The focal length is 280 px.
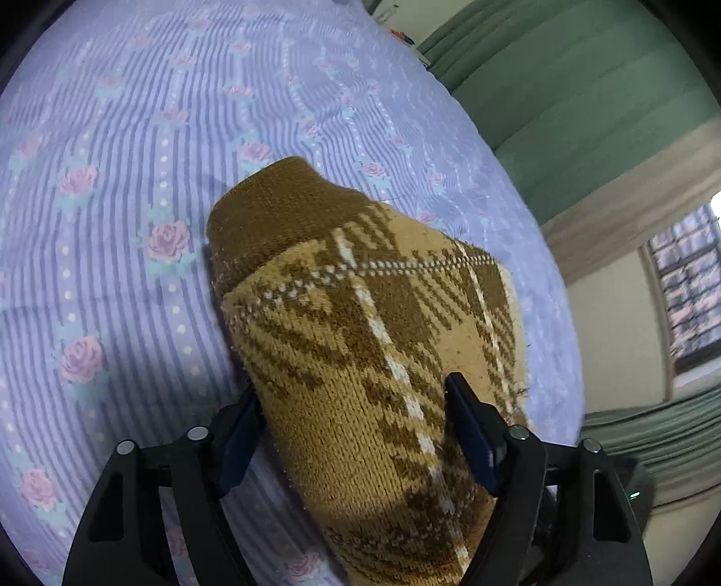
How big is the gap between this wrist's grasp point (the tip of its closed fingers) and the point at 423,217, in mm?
141

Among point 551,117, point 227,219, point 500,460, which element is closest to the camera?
point 500,460

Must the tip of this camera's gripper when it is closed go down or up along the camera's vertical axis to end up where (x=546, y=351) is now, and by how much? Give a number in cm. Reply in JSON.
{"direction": "down", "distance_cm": 2.9}

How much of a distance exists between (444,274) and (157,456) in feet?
0.391

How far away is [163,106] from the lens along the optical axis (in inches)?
3.91

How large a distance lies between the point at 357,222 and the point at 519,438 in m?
0.083

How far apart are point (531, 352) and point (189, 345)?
33.4 centimetres

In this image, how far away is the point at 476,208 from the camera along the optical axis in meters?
0.281

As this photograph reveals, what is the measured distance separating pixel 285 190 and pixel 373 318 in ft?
0.164

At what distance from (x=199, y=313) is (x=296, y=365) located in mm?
57

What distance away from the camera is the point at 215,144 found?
0.378ft

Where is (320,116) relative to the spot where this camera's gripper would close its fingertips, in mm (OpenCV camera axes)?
(-27, -181, 45)

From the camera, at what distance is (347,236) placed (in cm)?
8.0

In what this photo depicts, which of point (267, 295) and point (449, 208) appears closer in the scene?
point (267, 295)

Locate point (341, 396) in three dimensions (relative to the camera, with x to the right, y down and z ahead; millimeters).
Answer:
(-4, 24, 72)

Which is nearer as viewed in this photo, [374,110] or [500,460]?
[500,460]

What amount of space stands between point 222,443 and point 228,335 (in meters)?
0.052

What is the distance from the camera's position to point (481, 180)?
33.4cm

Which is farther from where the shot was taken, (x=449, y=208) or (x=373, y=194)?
(x=449, y=208)

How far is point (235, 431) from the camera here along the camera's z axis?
0.072 metres

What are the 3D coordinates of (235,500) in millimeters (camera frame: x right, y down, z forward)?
(-51, 81, 87)

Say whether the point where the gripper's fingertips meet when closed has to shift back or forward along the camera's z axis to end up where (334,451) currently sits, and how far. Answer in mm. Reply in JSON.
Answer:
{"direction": "back", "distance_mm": 60}

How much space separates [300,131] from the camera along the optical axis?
158 millimetres

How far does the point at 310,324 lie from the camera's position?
2.92 inches

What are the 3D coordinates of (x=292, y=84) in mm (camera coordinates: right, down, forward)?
(-53, -184, 170)

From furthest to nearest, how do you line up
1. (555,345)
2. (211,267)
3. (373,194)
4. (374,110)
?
(555,345) → (374,110) → (373,194) → (211,267)

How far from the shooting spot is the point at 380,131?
0.703 feet
